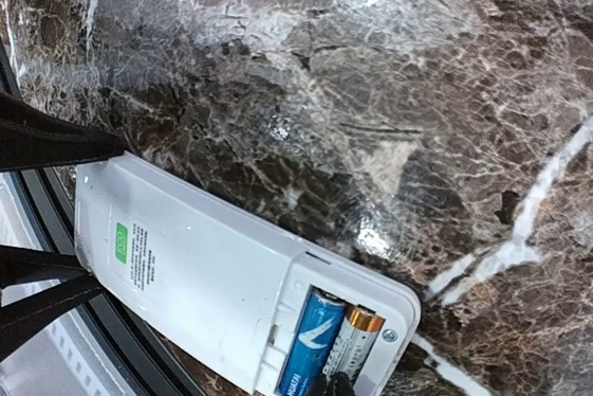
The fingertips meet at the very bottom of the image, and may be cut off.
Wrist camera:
fingertips to the green sticker at (121, 234) along approach axis (centimetres):
4
the green sticker at (121, 234) lateral offset from the jaws (centimetres; count right as positive):
-7
end effector line-up move for the gold-and-white battery at (360, 328) (centimetres; use signs: + is right and up):
[1, 2]
TCP correction for the blue battery at (325, 310) (centimetres; positive means right and up):
[0, 2]
wrist cam up-down from the tool axis to the green sticker at (121, 234) (centimetres; use signs: + is up):
3
the blue battery at (325, 310) depth (from camera) (centimetres):
9
